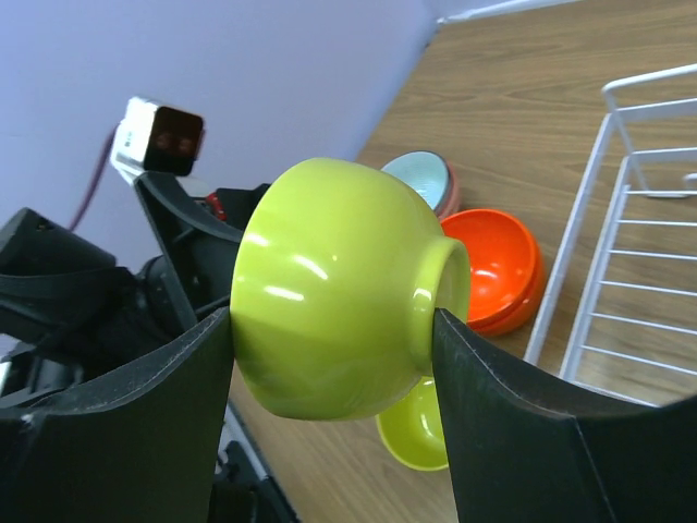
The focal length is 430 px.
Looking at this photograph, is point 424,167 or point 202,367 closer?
point 202,367

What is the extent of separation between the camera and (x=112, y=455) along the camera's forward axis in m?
0.068

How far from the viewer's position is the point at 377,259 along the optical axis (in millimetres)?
136

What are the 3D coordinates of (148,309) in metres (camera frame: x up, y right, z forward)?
(-0.029, -0.128, 0.269)

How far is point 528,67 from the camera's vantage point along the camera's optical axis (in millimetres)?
541

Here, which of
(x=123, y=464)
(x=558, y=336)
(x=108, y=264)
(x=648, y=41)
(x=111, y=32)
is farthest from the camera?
(x=111, y=32)

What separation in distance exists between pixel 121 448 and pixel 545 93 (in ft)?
1.832

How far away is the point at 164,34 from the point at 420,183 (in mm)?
396

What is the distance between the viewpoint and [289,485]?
491mm

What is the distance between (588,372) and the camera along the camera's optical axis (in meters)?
0.338

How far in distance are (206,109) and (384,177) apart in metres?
0.543

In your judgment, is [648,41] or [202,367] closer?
[202,367]

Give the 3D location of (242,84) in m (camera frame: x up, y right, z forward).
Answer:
(0.267, -0.163, 0.633)

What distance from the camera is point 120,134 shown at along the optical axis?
25.1 cm

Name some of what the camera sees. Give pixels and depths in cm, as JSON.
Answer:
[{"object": "lime-green bowl", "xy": [338, 289], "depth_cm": 13.1}, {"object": "pale blue bowl", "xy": [422, 179], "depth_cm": 49.5}]

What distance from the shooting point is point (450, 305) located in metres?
0.163

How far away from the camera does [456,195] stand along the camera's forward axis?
1.497 ft

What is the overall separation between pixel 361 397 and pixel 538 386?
72mm
